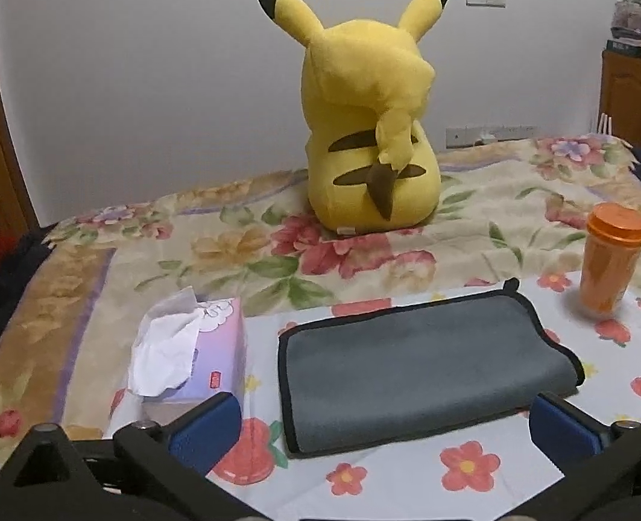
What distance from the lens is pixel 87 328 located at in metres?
0.60

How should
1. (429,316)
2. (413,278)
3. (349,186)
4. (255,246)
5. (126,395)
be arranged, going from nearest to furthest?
(126,395)
(429,316)
(413,278)
(349,186)
(255,246)

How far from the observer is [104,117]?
5.152 feet

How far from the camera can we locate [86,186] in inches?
67.07

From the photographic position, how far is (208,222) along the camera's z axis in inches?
35.06

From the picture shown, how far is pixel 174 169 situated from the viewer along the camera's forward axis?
171.9 cm

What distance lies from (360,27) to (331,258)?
15.18 inches

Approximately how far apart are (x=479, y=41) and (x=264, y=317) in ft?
5.02

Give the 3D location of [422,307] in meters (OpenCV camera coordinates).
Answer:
(0.124, 0.058, 0.539)

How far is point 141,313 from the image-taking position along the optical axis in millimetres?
642

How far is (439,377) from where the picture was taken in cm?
42.8

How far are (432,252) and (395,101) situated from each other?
24.6 cm

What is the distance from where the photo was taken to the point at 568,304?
0.52 metres

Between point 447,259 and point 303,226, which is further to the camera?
point 303,226

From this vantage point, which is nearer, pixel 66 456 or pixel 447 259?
pixel 66 456

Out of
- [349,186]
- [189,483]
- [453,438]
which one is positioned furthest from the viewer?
[349,186]

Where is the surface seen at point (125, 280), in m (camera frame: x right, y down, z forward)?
(-0.337, 0.028, 0.719)

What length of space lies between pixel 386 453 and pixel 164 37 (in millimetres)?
1607

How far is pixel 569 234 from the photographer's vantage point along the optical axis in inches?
27.33

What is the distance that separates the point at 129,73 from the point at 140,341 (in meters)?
1.44

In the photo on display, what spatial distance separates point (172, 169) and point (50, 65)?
707 mm

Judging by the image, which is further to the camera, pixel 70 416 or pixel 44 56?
pixel 44 56

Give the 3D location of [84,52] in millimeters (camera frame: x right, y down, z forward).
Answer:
(-936, -802, 1421)
